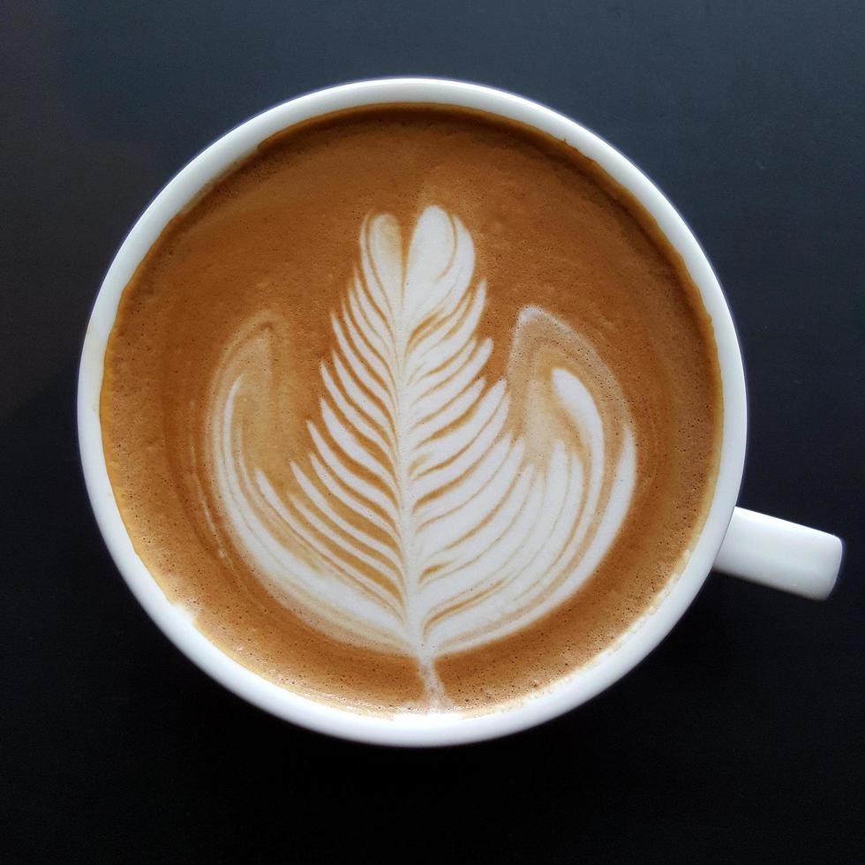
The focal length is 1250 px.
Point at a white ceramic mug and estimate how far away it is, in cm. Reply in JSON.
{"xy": [713, 545], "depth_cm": 19.3}
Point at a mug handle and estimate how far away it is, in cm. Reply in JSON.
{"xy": [780, 554], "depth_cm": 19.8}
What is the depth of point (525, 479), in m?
0.20
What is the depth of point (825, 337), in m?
0.23
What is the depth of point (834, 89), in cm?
23.1
